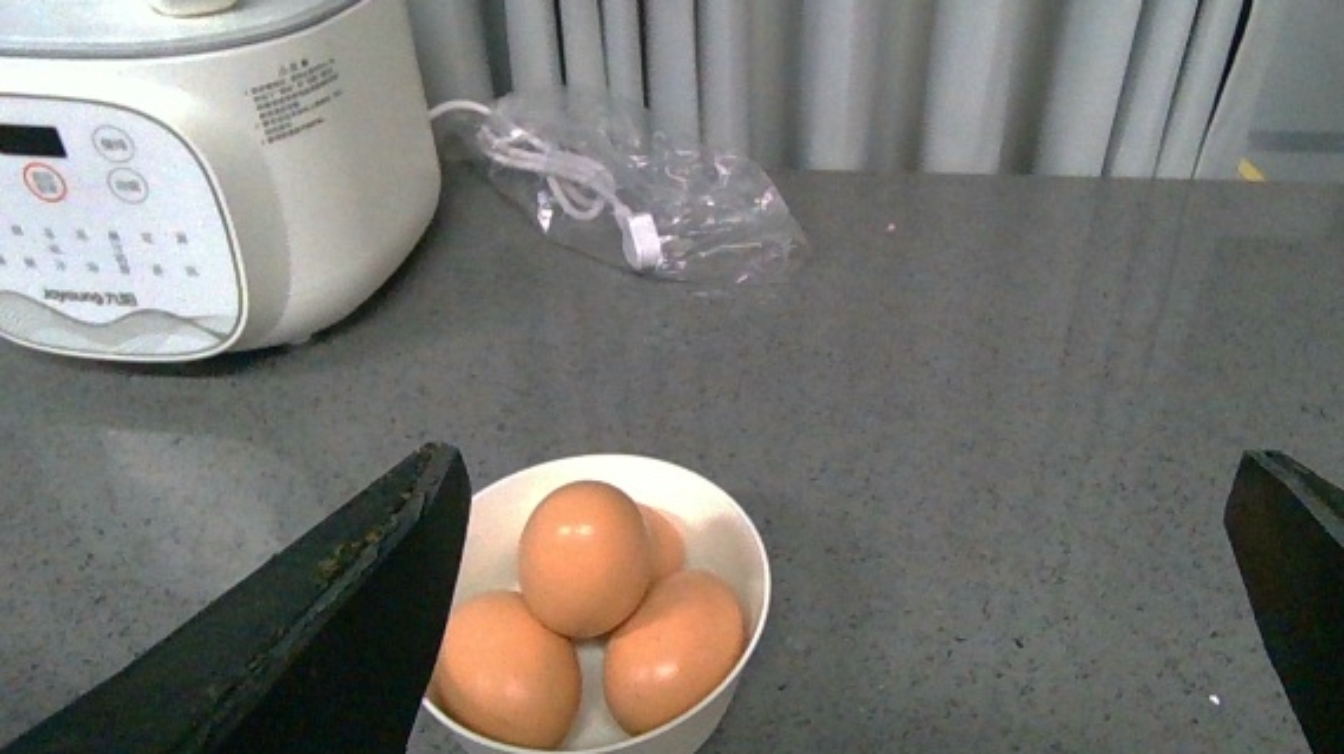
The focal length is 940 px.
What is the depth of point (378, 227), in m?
0.48
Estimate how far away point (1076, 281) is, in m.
0.56
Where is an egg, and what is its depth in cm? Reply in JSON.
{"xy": [677, 646], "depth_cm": 28.8}
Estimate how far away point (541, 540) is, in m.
0.28
